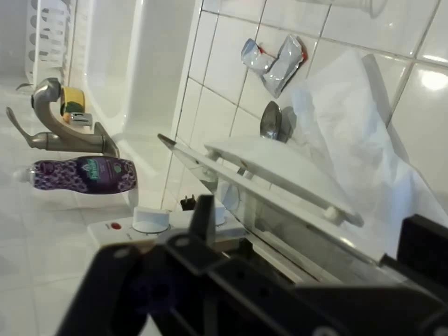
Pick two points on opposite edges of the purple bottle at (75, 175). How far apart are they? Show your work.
Real span ≈ 7.5 cm
Opposite edges: (75, 158), (75, 191)
Span in the image = 191 - 158 = 33 px
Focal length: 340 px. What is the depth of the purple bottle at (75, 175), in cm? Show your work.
Depth = focal length · real span / span in the image = 340 · 7.5 / 33 = 77.3 cm
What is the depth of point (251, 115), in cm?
46.3
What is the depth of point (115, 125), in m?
1.012
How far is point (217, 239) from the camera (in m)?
0.367
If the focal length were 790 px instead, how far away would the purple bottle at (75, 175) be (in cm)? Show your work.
Depth = focal length · real span / span in the image = 790 · 7.5 / 33 = 179.5 cm
